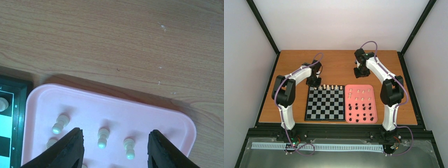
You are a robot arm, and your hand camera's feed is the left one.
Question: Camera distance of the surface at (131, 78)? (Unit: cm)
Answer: 19.3 cm

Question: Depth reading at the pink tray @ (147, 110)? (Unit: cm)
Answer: 20.0 cm

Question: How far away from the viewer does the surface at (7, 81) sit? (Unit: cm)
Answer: 18.5 cm

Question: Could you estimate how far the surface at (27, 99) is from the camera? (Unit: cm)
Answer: 19.1 cm

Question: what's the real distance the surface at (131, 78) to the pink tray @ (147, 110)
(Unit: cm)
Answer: 4.8 cm

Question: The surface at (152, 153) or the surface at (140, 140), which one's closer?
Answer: The surface at (152, 153)

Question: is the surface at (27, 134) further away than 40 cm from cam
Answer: No

